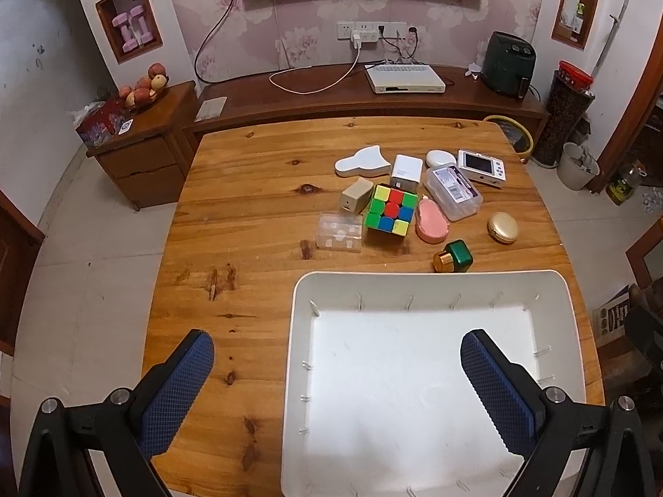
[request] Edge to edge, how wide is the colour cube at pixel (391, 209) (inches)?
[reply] 2.2in
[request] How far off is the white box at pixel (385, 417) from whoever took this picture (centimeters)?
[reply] 28.2cm
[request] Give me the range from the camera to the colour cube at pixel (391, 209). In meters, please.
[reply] 0.355m
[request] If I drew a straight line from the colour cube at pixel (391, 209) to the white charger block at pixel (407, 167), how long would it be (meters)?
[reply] 0.120m
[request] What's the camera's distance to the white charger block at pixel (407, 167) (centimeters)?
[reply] 43.6cm
